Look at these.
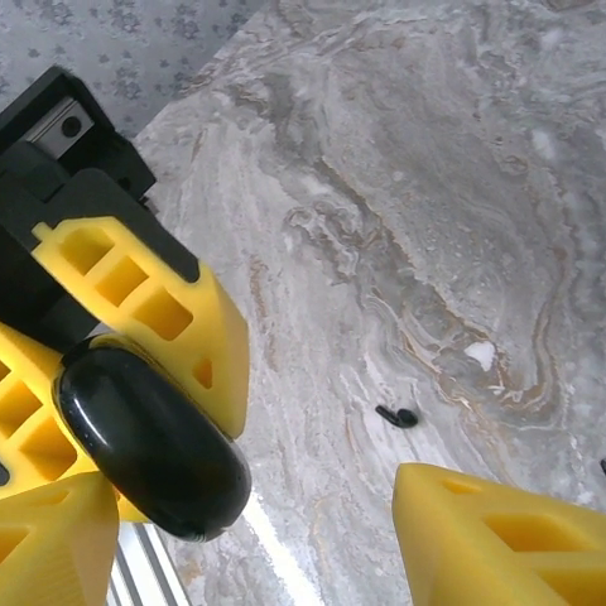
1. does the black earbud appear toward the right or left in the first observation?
Right
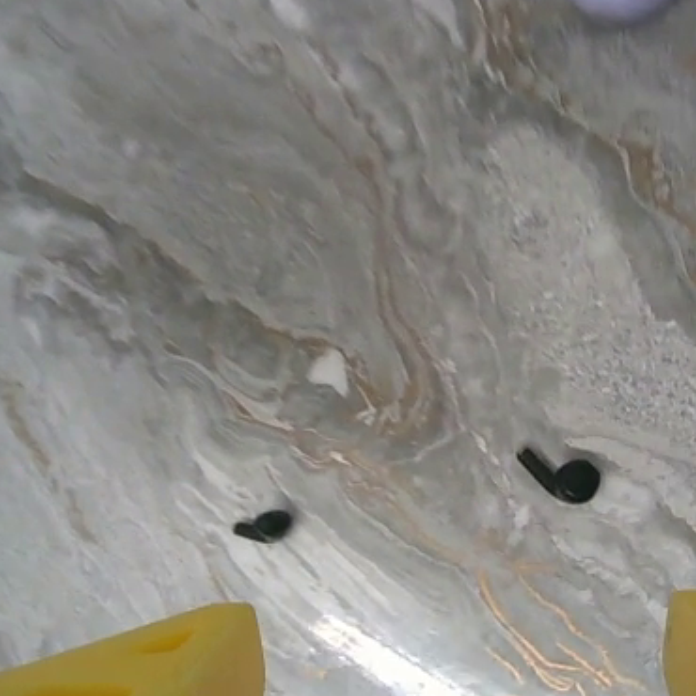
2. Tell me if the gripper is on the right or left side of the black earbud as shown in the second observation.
Left
